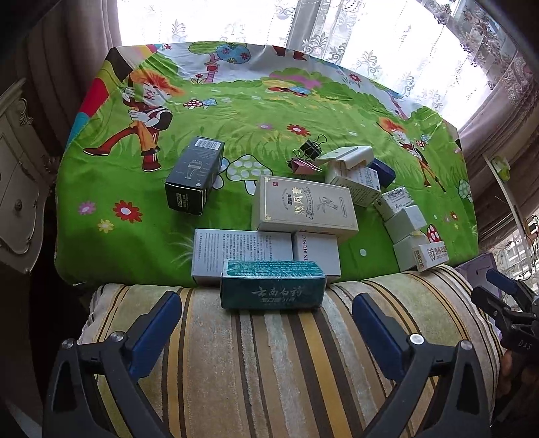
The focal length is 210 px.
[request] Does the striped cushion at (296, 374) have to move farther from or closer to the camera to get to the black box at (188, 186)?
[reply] farther
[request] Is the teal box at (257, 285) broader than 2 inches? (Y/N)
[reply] N
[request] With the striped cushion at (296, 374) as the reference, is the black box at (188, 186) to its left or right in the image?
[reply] left
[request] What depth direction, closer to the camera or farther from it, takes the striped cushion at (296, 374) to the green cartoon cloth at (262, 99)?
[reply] farther
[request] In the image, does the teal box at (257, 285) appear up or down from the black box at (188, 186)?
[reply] down
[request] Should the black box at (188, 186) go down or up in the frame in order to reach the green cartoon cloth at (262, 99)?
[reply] up
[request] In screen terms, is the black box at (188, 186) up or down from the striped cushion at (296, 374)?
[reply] up
